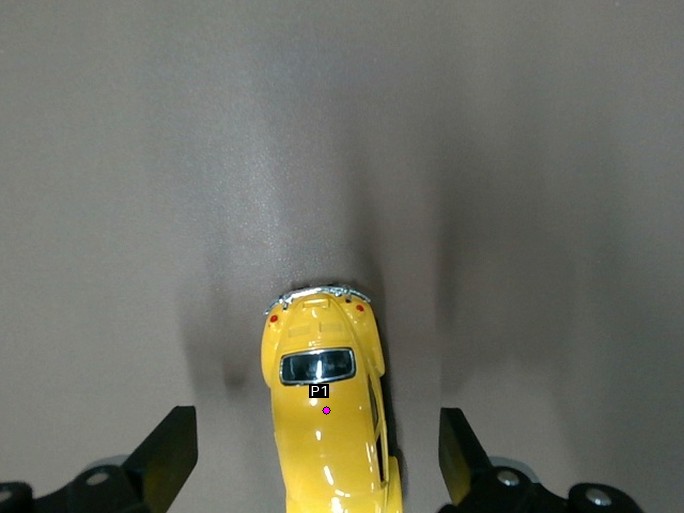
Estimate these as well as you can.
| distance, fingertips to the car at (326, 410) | 3.0 centimetres. |
